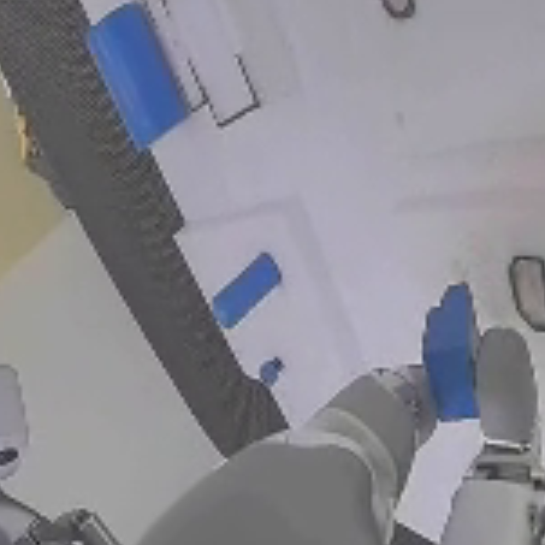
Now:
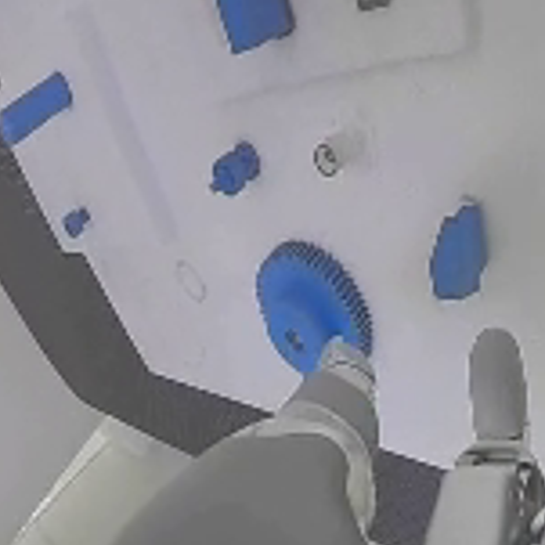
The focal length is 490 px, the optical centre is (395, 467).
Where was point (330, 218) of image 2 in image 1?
out of view
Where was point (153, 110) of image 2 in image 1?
[373, 316]
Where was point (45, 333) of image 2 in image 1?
[202, 412]
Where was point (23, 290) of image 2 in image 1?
[183, 373]
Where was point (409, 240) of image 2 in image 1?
out of view
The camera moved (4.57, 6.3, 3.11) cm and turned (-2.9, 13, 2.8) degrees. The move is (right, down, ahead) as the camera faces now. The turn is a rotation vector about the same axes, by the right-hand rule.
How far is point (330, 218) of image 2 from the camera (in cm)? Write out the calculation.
Same point in image 1: out of view, so can't triangulate
Estimated depth ≈ 18.0 cm
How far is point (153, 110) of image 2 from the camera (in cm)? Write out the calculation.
Same point in image 1: (373, 316)
Lens distortion: too large to triangulate
Estimated depth ≈ 18.3 cm
